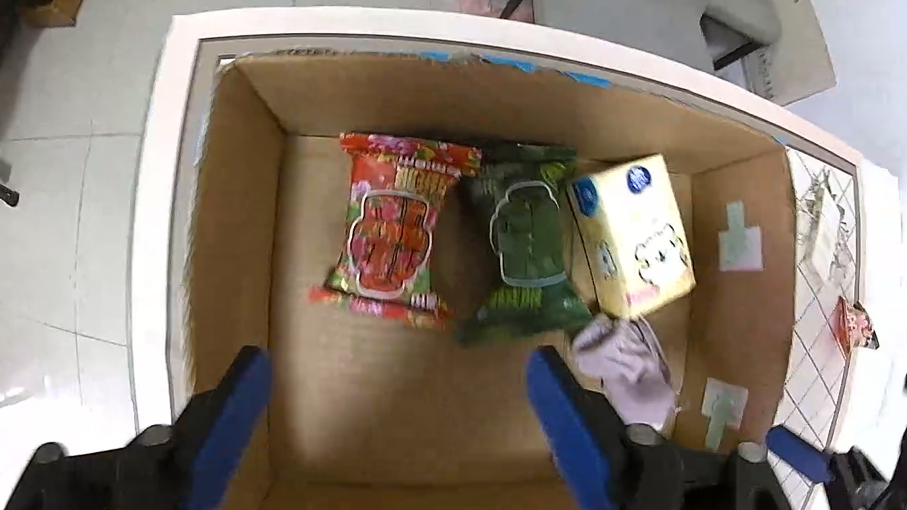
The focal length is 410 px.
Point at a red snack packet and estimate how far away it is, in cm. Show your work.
Location: (402, 179)
Opposite edges: (378, 315), (412, 138)
Apparent size = sqrt((412 - 378)^2 + (315 - 138)^2) = 180 px
True size: about 10.4 cm
Distance = focal length * true size / apparent size = 410 * 10.4 / 180 = 23.7 cm
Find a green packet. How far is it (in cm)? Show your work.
Location: (514, 195)
Opposite edges: (506, 143), (525, 336)
Apparent size = sqrt((525 - 506)^2 + (336 - 143)^2) = 194 px
True size: about 11.9 cm
Distance = focal length * true size / apparent size = 410 * 11.9 / 194 = 25.1 cm
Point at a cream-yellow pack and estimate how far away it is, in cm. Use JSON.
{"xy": [630, 228], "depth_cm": 22.2}
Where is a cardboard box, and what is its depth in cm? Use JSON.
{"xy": [398, 469], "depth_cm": 25.4}
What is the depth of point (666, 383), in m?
0.229
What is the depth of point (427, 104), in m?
0.205
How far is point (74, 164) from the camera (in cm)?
95.5
